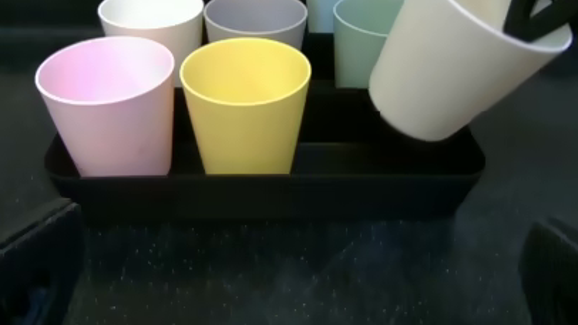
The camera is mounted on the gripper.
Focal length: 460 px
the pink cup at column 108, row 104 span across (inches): 2.5
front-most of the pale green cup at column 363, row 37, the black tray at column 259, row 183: black tray
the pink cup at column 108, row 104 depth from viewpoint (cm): 22.7
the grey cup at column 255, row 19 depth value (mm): 360
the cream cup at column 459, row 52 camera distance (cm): 19.5
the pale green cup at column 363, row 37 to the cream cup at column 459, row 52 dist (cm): 12.0
